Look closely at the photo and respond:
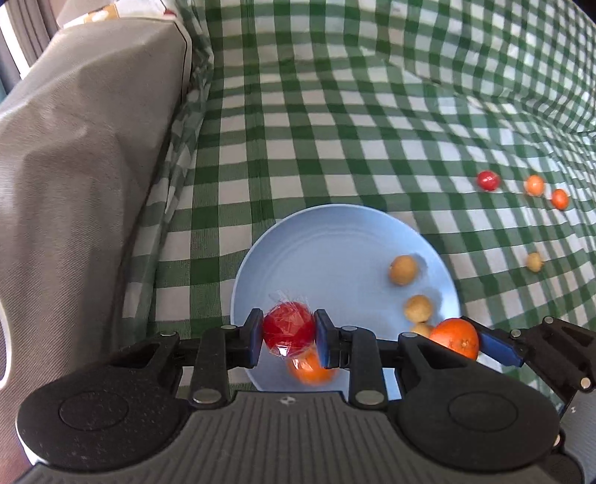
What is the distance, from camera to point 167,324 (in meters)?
0.212

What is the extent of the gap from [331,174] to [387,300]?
0.503ft

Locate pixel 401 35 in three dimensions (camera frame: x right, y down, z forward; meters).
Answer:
(0.201, -0.388, 0.363)

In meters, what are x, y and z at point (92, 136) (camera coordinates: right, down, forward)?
(-0.149, -0.084, 0.156)

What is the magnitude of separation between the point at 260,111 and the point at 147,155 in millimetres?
178

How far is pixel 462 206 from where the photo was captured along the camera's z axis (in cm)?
29.9

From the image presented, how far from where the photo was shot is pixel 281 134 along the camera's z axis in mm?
326

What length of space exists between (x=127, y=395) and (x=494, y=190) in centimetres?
44.2

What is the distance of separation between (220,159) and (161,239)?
12.0 centimetres

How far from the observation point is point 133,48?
189 millimetres

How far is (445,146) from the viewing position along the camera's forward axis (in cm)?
33.9

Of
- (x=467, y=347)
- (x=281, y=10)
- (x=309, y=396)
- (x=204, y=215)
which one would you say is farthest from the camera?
(x=281, y=10)

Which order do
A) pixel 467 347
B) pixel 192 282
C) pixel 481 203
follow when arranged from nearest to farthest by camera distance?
1. pixel 467 347
2. pixel 192 282
3. pixel 481 203

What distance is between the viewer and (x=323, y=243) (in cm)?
24.9

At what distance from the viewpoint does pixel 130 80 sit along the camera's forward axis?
19.3 cm

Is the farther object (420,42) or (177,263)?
(420,42)

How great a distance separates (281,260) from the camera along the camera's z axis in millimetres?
236

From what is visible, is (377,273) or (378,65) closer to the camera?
(377,273)

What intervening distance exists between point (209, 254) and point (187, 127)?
0.163 m

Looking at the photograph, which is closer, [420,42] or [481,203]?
[481,203]

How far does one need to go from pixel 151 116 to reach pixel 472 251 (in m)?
0.376

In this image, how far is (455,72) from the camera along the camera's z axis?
0.406 meters

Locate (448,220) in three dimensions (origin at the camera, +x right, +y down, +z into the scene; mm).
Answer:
(185, -32, 287)
